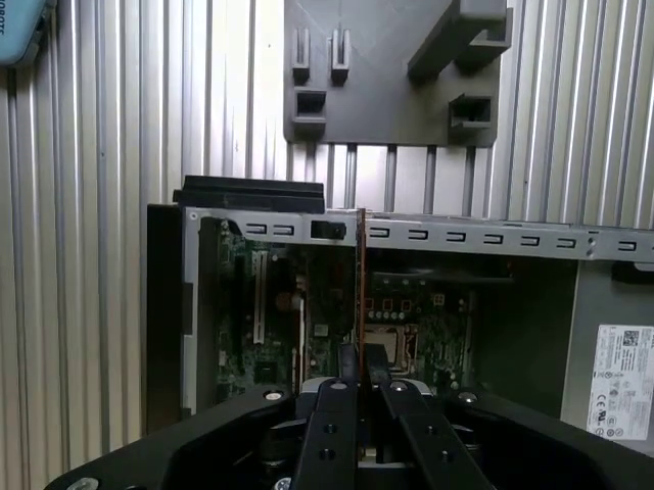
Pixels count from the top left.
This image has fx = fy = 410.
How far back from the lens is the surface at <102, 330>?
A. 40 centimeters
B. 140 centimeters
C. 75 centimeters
A
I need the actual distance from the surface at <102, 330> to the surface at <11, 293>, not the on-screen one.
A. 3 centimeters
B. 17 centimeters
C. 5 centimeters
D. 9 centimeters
D
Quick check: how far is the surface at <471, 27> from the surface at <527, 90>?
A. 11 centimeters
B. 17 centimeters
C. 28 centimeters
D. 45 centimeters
B
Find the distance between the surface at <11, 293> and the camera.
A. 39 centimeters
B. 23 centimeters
A
